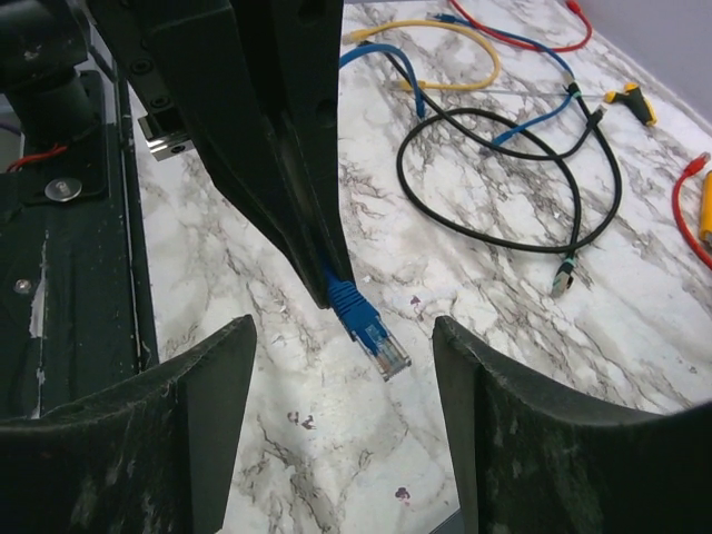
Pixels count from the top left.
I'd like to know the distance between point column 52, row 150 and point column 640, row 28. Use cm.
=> ~81.6cm
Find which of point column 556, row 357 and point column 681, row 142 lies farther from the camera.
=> point column 681, row 142
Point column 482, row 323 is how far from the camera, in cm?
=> ~37.2cm
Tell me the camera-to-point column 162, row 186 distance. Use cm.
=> ~41.8cm
